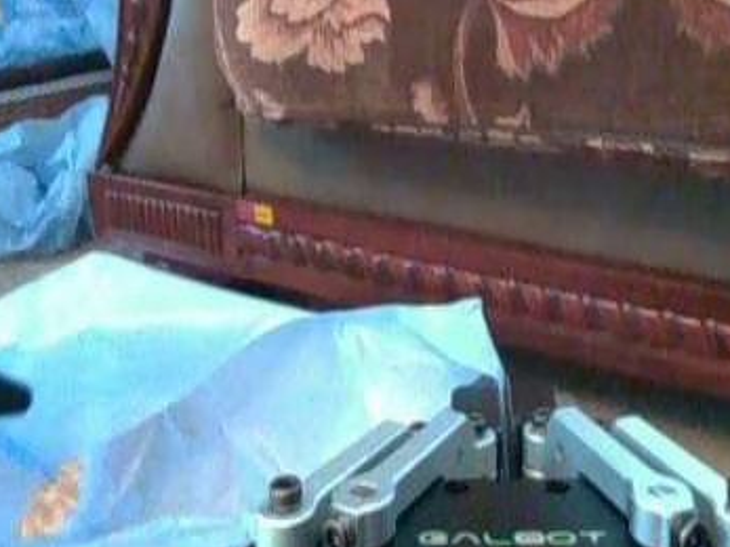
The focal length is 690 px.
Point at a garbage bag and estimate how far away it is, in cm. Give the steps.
Pixel: (7, 198)
Opposite edges: (2, 130), (46, 253)
Apparent size = √((46 − 2)² + (253 − 130)²) = 131 px
Physical size ≈ 21.2 cm
Depth = focal length × physical size ÷ apparent size = 690 × 21.2 ÷ 131 = 111.7 cm
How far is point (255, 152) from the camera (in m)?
0.838
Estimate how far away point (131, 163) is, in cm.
91.4
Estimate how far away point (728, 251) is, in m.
0.639
